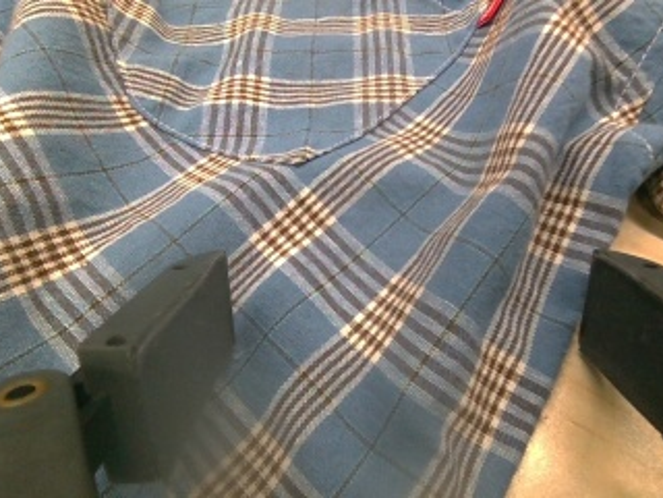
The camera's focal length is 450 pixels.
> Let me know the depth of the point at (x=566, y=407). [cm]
10.8 centimetres
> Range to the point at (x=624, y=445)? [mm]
102 millimetres
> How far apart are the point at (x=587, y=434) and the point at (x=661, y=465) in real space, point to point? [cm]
1.7 centimetres
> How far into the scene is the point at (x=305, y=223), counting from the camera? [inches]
5.5 inches
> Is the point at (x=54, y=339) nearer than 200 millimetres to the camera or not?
yes
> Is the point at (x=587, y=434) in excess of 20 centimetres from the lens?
no
